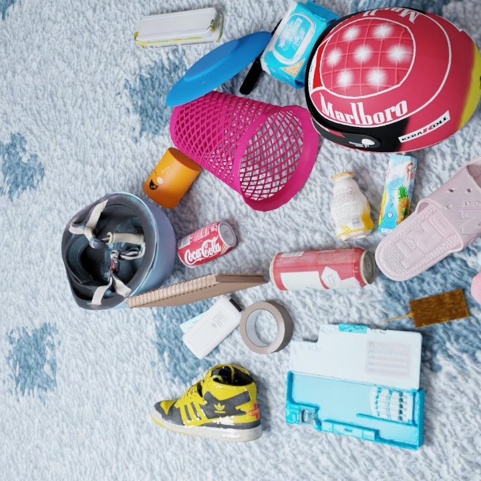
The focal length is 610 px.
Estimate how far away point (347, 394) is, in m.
0.98
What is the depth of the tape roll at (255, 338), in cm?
109.9
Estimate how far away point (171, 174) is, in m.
1.19
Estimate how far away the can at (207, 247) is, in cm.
116.5
